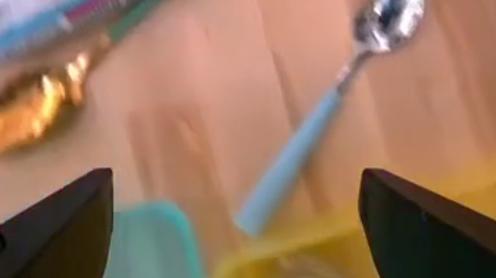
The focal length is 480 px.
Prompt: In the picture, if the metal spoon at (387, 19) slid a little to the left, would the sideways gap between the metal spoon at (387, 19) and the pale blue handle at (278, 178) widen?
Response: no

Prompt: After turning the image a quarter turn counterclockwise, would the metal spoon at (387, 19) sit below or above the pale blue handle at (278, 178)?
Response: above

